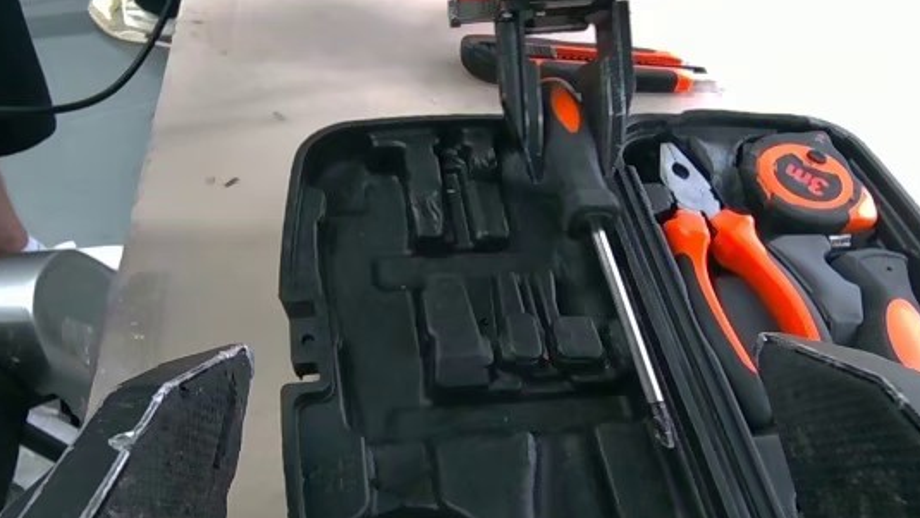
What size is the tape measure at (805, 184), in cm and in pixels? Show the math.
Physical size ≈ 5.3 cm
Edge pixels: (743, 188), (856, 181)
Apparent size = √((856 - 743)² + (188 - 181)²) = 113 px
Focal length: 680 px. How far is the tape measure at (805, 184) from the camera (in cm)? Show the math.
Depth = focal length · physical size / apparent size = 680 · 5.3 / 113 = 31.9 cm
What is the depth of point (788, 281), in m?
0.28
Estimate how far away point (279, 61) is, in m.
0.39
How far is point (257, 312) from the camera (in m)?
0.28
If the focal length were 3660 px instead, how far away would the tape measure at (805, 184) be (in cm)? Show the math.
Depth = focal length · physical size / apparent size = 3660 · 5.3 / 113 = 171.7 cm
